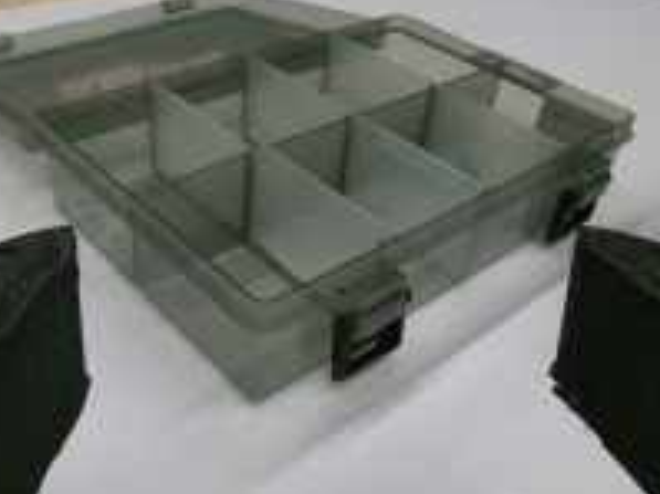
The z-distance from the camera to the box seen at (290, 177) is twenty-four centimetres.
Measured from the camera, the point at (429, 87) is thirty centimetres away.
The distance from the camera to the point at (422, 124) is thirty-one centimetres.
